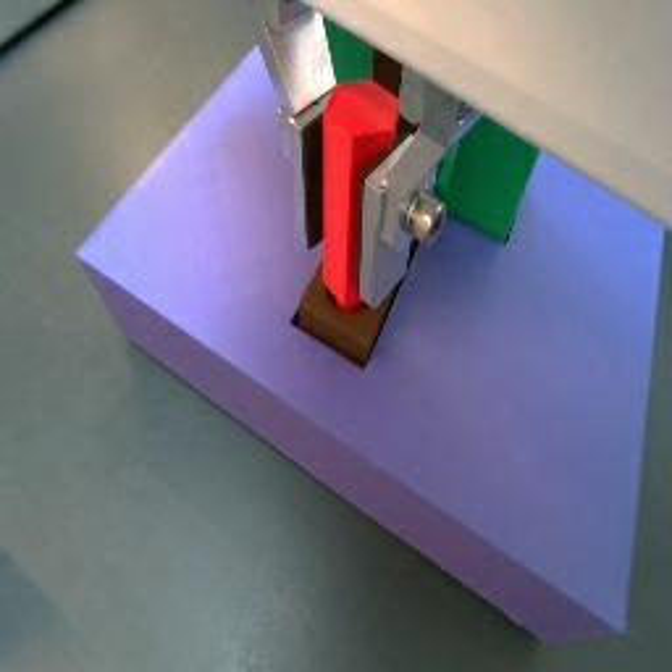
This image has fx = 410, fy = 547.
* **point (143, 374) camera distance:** 8.6 inches
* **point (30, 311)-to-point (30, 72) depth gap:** 3.6 inches
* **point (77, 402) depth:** 8.3 inches
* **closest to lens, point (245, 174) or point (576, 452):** point (576, 452)
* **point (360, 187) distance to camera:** 4.8 inches
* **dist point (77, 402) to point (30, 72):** 9.5 inches
